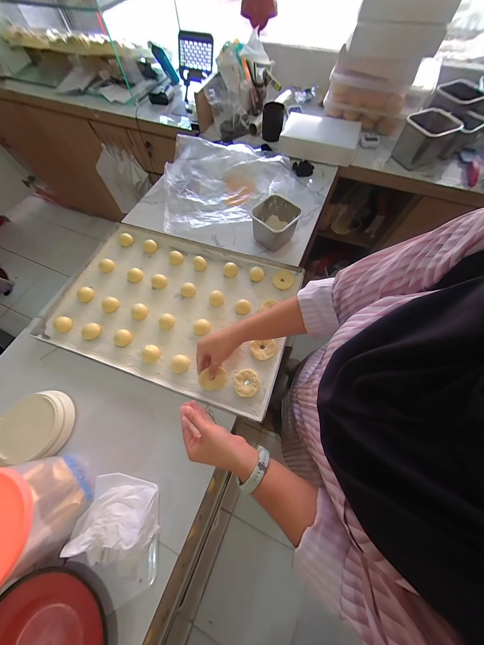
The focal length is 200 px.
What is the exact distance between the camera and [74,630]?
317 mm

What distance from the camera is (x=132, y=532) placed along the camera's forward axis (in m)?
0.340

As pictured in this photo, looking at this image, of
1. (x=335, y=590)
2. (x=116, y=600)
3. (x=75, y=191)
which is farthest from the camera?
(x=75, y=191)

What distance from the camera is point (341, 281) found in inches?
13.44

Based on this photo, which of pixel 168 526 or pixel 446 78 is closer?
pixel 168 526

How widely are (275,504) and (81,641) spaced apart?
0.376 m

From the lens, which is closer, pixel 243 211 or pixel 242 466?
pixel 242 466

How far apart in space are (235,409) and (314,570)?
9.81 inches

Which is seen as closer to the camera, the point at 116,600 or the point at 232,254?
the point at 116,600

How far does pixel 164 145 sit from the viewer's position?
100.5 cm

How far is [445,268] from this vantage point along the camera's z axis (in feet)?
0.647

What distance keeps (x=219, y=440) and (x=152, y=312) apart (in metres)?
0.378

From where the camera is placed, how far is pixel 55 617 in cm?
32.4

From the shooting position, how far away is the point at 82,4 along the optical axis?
95.7 cm

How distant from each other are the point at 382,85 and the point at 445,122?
27.2 cm

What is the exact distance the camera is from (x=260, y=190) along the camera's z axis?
70.6 centimetres

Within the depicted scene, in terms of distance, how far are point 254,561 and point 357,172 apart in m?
1.884

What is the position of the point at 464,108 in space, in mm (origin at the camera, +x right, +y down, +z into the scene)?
(750, -722, 687)

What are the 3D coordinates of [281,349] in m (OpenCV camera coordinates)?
(0.095, 0.064, 0.492)

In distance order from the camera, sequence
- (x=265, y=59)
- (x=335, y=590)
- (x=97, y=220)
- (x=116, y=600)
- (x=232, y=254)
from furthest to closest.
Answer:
(x=97, y=220)
(x=265, y=59)
(x=232, y=254)
(x=116, y=600)
(x=335, y=590)

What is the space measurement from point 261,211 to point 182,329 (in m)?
0.403

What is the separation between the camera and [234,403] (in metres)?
0.453

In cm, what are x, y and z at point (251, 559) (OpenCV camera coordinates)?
(4.9, 124.9, 107.4)
